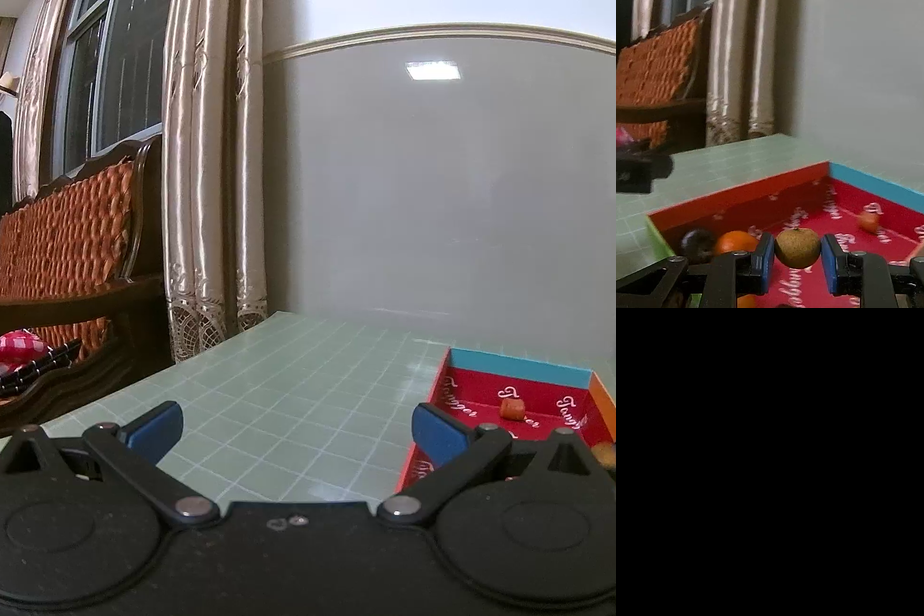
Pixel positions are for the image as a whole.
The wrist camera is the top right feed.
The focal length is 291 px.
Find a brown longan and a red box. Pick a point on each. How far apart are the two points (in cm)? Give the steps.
Brown longan: at (798, 247), depth ≈ 12.5 cm
Red box: at (737, 194), depth ≈ 27.5 cm
Gap across the image ≈ 5.8 cm
Depth gap = 27.5 − 12.5 = 15.0 cm
Straight-line distance = √(gap across the image² + depth gap²) = √(5.8² + 15.0²) = 16.1 cm
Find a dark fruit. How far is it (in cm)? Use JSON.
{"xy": [696, 242], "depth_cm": 22.8}
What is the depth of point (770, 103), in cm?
72.3
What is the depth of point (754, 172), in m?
0.47
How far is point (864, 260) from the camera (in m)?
0.09
